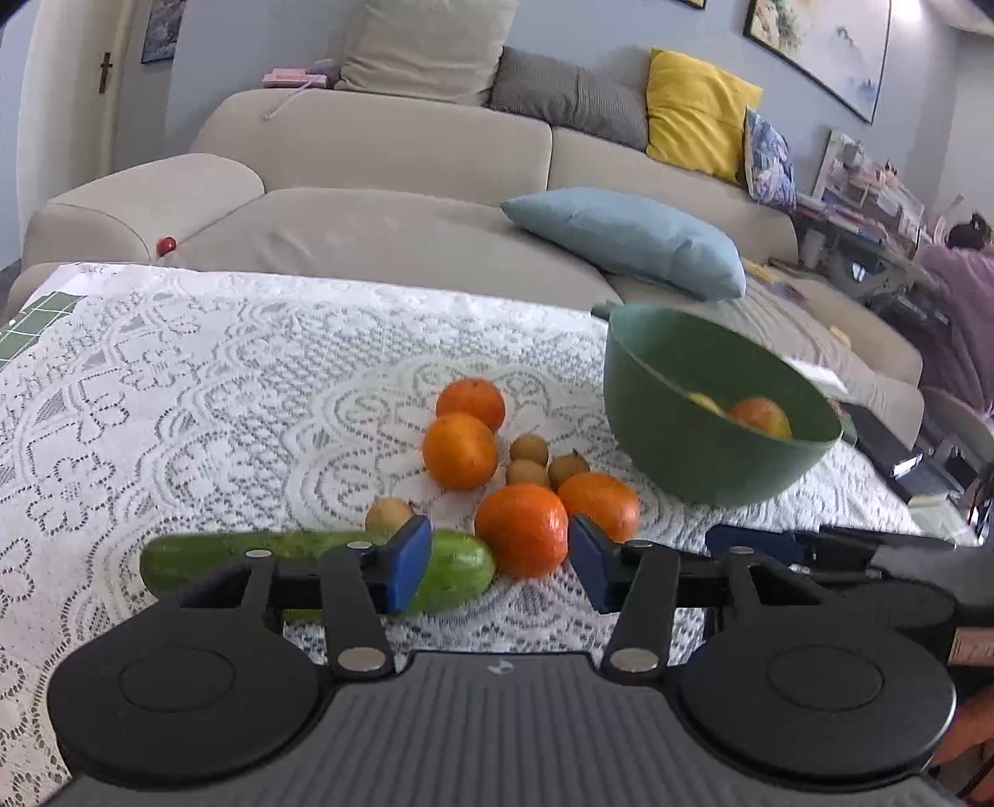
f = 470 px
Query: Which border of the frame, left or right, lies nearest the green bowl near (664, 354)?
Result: right
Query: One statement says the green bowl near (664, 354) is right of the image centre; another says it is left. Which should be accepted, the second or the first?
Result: the first
